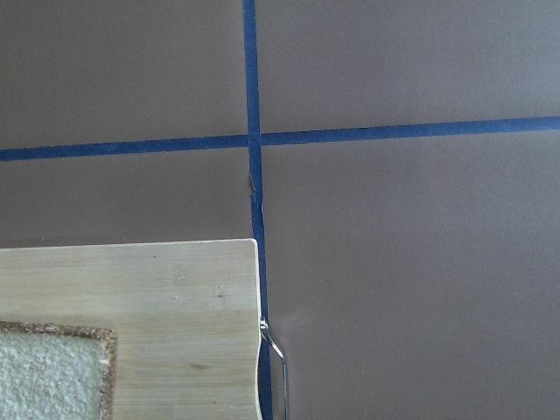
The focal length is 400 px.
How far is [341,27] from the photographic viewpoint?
33.3 centimetres

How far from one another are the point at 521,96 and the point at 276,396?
0.314m

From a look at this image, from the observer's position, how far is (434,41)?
0.329 meters

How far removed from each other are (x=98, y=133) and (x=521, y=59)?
1.162ft

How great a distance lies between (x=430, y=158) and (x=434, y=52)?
0.087 metres

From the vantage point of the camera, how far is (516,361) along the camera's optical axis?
324mm

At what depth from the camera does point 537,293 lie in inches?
12.74

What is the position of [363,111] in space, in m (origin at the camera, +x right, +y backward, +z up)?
(0.068, -0.332, 0.080)

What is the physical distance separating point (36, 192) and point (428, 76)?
13.50 inches

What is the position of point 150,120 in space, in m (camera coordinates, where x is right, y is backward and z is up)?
(-0.111, -0.341, 0.075)

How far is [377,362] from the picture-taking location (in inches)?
12.95

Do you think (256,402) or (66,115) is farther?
(66,115)

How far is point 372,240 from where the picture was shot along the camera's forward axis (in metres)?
0.331

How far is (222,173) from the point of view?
0.337m

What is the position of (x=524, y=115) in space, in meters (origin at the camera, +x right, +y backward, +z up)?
(0.196, -0.325, 0.075)

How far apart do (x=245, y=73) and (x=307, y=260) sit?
163 millimetres

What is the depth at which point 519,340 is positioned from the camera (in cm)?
32.4

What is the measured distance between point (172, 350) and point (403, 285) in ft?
0.634

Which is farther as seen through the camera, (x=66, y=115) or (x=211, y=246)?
(x=66, y=115)

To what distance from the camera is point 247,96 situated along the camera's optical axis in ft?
1.106
